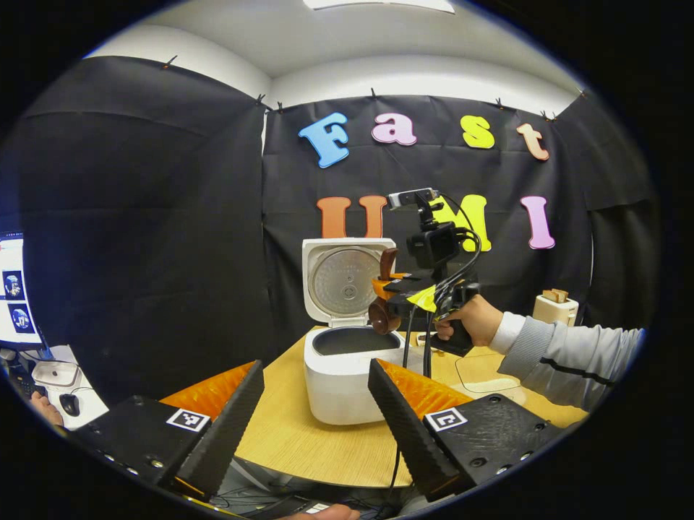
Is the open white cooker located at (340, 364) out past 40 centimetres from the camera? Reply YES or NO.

NO.

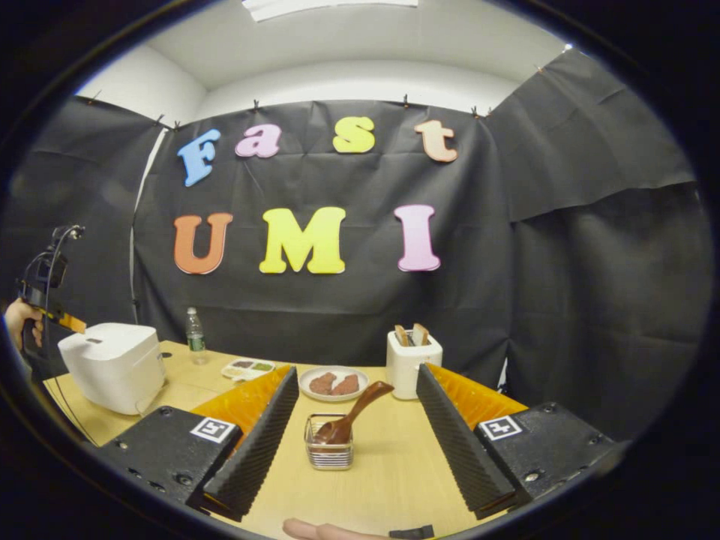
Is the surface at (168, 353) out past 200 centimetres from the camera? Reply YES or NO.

NO.

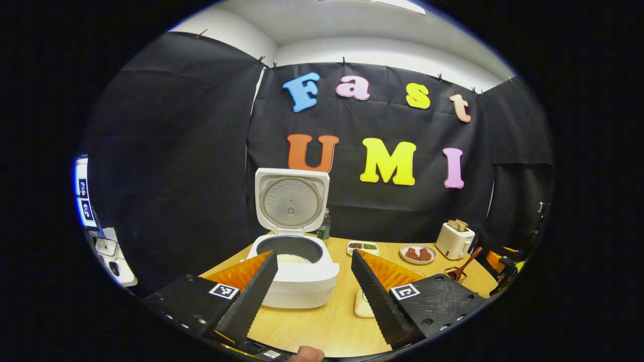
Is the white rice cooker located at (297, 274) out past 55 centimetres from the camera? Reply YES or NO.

NO.

